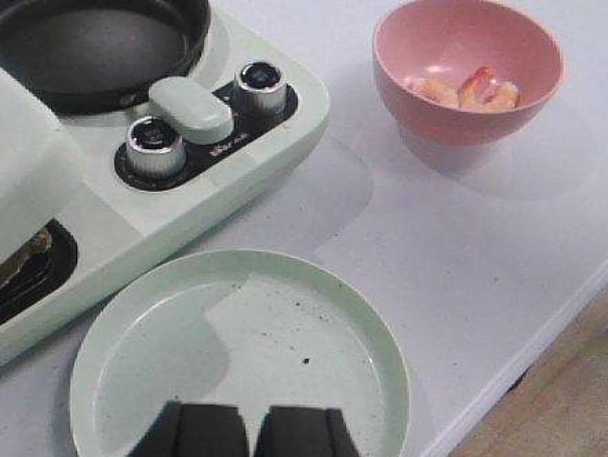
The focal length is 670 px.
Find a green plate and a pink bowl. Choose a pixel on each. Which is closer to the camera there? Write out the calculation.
Green plate: at (248, 330), depth ≈ 40.5 cm
Pink bowl: at (439, 40), depth ≈ 53.0 cm
Compare the depths: 40.5 < 53.0
Closer: green plate
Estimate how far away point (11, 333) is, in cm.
34.3
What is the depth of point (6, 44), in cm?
47.1
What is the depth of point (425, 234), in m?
0.460
